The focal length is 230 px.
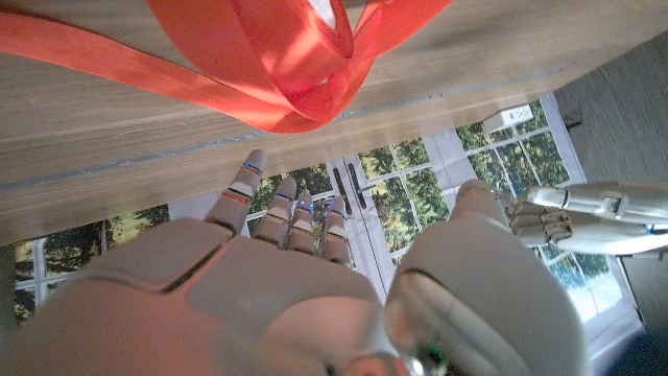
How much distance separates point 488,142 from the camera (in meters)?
0.810

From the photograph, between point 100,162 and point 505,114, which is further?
point 505,114

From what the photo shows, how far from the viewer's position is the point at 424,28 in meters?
0.245

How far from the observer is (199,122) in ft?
0.895

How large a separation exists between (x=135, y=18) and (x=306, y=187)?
1.568ft

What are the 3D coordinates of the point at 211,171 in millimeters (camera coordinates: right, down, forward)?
(-235, -42, 430)

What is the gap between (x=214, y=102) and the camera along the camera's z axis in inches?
9.59

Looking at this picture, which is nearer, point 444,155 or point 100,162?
point 100,162

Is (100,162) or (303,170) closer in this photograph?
(100,162)

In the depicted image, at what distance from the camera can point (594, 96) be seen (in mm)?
1475

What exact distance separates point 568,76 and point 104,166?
1.025 m

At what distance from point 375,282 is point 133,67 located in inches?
22.87

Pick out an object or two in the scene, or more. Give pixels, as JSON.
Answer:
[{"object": "ribbon", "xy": [271, 64]}]

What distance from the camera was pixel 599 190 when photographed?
277 mm

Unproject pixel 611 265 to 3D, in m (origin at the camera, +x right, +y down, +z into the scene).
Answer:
(0.949, 0.224, 0.808)

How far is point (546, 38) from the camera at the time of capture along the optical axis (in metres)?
0.366

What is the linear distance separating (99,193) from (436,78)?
0.555 metres

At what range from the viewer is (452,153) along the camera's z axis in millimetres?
760
